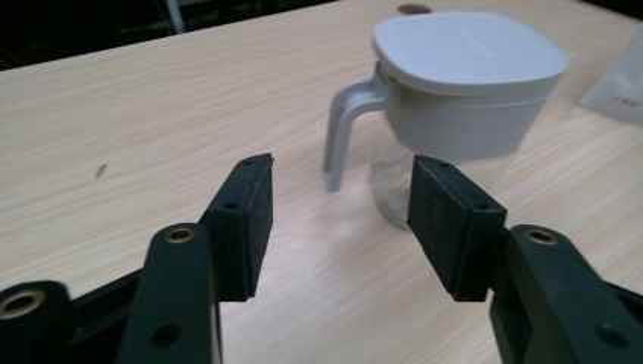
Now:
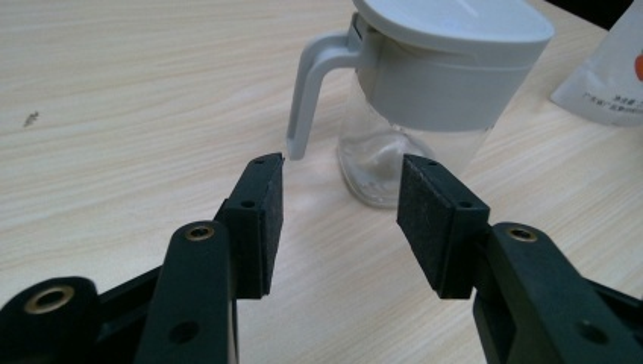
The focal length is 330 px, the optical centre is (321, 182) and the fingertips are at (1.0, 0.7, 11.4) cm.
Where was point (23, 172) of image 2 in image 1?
[98, 219]
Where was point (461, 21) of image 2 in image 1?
[475, 66]
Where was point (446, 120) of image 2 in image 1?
[471, 149]
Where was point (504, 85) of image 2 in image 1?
[522, 116]
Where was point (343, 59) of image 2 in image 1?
[371, 105]
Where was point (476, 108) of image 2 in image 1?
[498, 138]
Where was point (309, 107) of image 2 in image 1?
[342, 145]
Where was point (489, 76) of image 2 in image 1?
[507, 108]
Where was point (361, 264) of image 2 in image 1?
[401, 286]
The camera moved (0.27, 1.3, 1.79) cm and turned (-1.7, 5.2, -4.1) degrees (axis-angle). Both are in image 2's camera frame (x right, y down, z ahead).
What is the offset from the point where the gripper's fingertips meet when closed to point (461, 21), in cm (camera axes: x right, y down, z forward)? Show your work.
Same point in image 1: (475, 66)
Lens distortion: small
Without the rotation = (475, 66) rotated by (1.7, -5.2, 4.1) degrees = (449, 70)
Shift in y = 70 - 21 = 49 px
Pixels from centre = 70 - 182 = -112 px
Depth = (focal length * move down - pixels from centre * move ahead) / shift = (330 * 1.3 - (-112) * 1.79) / 49 = (429 - (-200.48)) / 49 = 629.48 / 49 = 12.8 cm
Right of the camera = (x - centre x) * depth / focal length = (461 - 321) * 12.8 / 330 = 5.4 cm
Down from the camera = (y - centre y) * depth / focal length = (21 - 182) * 12.8 / 330 = -6.2 cm
Offset = (right, down, depth) - fingertips = (5.4, -6.2, 12.8) - (1.0, 0.7, 11.4) = (4.4, -6.9, 1.4) cm
Between the fingers? no
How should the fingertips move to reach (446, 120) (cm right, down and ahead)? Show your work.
Same point in image 1: (471, 149)
Lens distortion: small
Without the rotation = (471, 149) rotated by (1.7, -5.2, 4.1) degrees = (439, 150)
Shift in y = 150 - 120 = 30 px
Pixels from centre = 150 - 182 = -32 px
Depth = (focal length * move down - pixels from centre * move ahead) / shift = (330 * 1.3 - (-32) * 1.79) / 30 = (429 - (-57.28)) / 30 = 486.28 / 30 = 16.2 cm
Right of the camera = (x - centre x) * depth / focal length = (446 - 321) * 16.2 / 330 = 6.1 cm
Down from the camera = (y - centre y) * depth / focal length = (120 - 182) * 16.2 / 330 = -3.0 cm
Offset = (right, down, depth) - fingertips = (6.1, -3.0, 16.2) - (1.0, 0.7, 11.4) = (5.1, -3.7, 4.8) cm
Between the fingers? no
